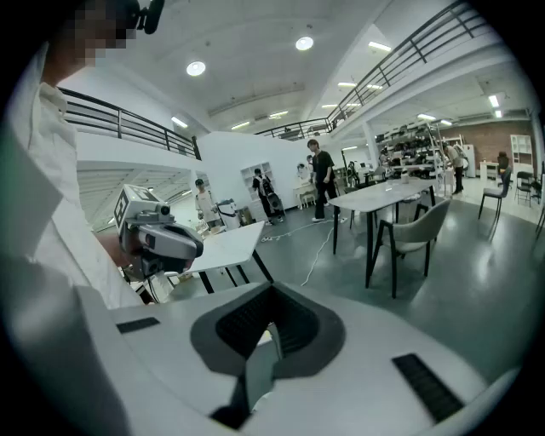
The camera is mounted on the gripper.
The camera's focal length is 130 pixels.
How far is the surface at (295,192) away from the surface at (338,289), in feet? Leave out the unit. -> 10.8
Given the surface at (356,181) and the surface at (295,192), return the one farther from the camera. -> surface at (295,192)
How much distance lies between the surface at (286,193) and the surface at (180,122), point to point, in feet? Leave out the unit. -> 17.6
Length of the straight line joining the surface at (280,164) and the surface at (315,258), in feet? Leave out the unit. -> 10.9
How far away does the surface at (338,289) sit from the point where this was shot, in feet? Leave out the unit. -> 3.4
